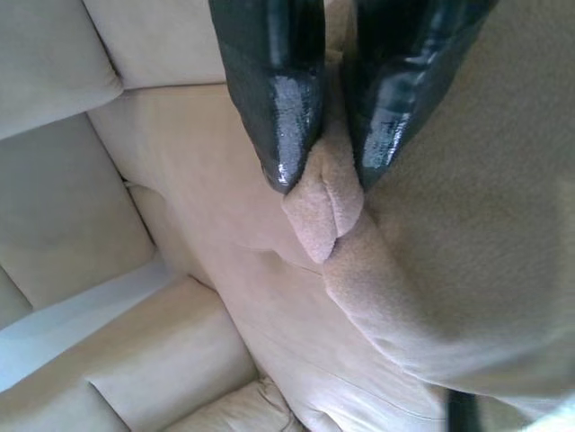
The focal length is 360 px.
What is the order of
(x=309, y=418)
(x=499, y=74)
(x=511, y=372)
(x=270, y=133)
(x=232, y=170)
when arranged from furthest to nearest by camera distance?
(x=309, y=418) → (x=232, y=170) → (x=511, y=372) → (x=499, y=74) → (x=270, y=133)

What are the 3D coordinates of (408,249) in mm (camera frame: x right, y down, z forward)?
(36, 9, 105)

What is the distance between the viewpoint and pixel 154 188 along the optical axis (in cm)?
91.4

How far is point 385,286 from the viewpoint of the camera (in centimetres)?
10.0

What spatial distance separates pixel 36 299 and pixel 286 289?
32.57 inches

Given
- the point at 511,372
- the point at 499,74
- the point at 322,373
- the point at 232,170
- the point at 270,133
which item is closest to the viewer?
the point at 270,133

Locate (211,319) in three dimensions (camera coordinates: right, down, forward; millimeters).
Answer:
(-202, 266, 965)

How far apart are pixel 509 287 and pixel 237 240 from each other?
61.7cm

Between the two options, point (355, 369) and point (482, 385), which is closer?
point (482, 385)

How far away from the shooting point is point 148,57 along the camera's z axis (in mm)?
588

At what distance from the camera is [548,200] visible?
0.10 metres

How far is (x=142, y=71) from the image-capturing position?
2.081 feet

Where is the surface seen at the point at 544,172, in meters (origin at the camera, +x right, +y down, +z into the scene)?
(0.073, -0.014, 0.100)

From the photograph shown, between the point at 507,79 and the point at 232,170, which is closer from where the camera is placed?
the point at 507,79

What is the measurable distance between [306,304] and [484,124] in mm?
594

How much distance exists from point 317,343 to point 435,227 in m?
0.67

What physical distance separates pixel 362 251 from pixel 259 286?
2.238ft

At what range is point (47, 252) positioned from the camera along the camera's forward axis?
101.4cm

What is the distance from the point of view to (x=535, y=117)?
94 millimetres

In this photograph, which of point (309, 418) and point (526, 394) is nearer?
point (526, 394)

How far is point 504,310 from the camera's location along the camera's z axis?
115mm

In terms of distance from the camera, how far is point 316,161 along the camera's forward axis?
0.234 feet

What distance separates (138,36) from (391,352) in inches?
24.66
